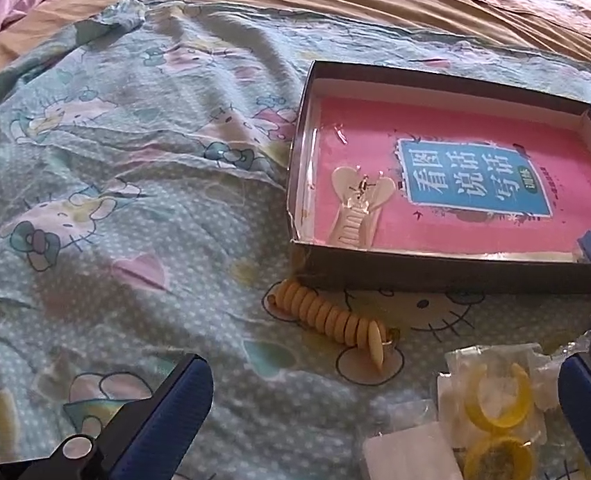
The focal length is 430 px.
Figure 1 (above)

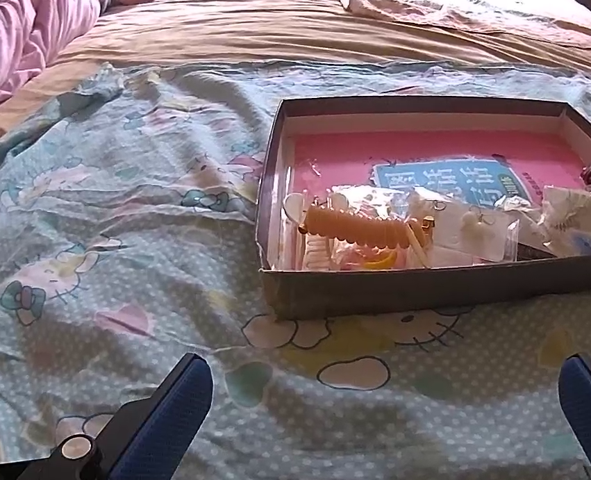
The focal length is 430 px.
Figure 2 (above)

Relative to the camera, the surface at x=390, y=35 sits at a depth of 68.3 centimetres.
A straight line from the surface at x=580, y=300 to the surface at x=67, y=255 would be 37.0 centimetres long.
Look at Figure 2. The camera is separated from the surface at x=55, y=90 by 64.6 centimetres.
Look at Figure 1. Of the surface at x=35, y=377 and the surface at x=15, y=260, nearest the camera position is the surface at x=35, y=377.
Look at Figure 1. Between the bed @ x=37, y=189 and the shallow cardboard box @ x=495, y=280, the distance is 34.9 centimetres.
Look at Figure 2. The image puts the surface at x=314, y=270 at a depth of 21.8 centimetres.
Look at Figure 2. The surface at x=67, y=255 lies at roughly 30.7 centimetres from the camera.
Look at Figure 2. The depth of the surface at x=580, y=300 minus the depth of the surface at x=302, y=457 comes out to 4.8 centimetres.
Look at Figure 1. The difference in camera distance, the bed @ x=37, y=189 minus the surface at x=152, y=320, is 8.5 centimetres.
